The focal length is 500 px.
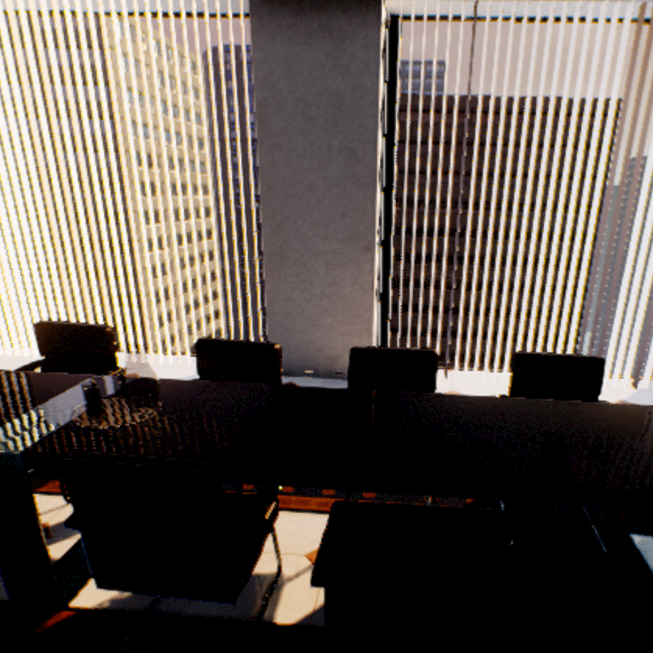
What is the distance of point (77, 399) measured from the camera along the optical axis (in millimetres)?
2358

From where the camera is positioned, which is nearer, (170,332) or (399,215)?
(399,215)

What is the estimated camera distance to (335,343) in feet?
15.3

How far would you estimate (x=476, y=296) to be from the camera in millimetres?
59850

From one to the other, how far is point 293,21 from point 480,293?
193ft

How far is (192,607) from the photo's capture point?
205 centimetres

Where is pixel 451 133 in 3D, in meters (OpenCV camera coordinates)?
(13.91, -20.68, 56.43)

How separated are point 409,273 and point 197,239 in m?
39.7

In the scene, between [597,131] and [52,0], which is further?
[597,131]

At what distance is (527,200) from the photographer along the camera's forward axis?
56374mm

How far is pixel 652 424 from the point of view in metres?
1.99

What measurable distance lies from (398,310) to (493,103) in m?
24.5

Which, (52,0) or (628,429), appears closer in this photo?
(628,429)

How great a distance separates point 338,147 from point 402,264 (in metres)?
57.4

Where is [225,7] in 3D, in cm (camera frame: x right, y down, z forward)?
(-77, -250, 448)

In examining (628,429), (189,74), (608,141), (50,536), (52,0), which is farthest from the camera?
(189,74)

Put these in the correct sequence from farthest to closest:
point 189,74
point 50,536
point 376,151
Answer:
point 189,74 > point 376,151 > point 50,536

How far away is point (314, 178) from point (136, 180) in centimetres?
6960

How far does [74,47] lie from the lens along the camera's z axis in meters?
64.0

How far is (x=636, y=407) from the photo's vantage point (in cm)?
217

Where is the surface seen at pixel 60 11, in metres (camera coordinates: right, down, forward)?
(-2.20, -2.59, 4.89)

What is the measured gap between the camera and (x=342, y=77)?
4.15 metres

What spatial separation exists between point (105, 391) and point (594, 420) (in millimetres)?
2244
